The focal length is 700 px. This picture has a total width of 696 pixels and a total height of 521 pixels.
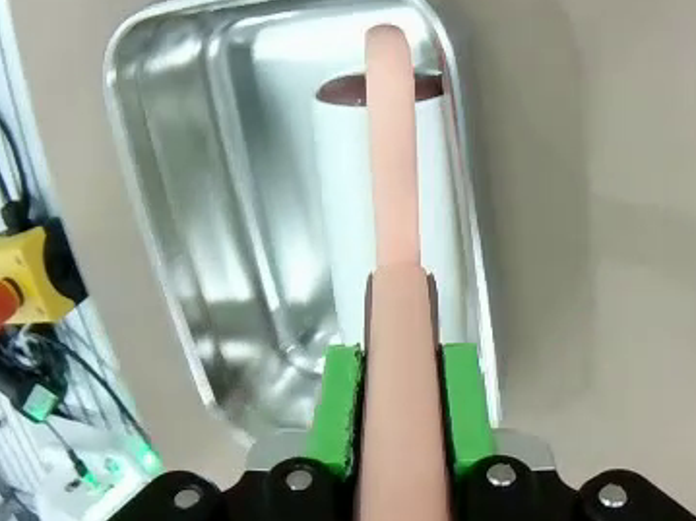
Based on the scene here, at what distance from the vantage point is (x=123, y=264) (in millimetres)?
359

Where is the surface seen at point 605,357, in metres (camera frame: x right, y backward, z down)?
(0.102, -0.267, 0.040)

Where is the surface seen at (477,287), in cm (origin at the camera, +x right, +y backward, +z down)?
(4.0, -21.6, 0.9)

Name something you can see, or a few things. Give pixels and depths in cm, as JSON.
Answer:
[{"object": "pan", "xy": [175, 206], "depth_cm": 27.0}, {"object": "pink handle", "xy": [396, 225], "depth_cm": 15.9}]

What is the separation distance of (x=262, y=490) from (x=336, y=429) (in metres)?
0.019

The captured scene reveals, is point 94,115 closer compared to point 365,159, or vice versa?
point 365,159

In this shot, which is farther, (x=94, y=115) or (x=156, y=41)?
(x=94, y=115)

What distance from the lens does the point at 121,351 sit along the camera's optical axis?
39.3 cm

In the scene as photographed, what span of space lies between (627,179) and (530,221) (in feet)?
0.132

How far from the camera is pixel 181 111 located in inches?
10.50

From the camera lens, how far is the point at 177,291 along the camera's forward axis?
27.4 centimetres

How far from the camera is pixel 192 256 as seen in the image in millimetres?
281

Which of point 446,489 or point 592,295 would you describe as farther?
point 592,295

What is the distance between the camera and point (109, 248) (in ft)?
1.175

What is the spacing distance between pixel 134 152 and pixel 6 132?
396mm

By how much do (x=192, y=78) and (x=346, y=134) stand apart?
10.4 cm

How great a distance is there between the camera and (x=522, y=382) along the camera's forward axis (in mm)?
288

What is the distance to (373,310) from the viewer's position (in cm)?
15.2
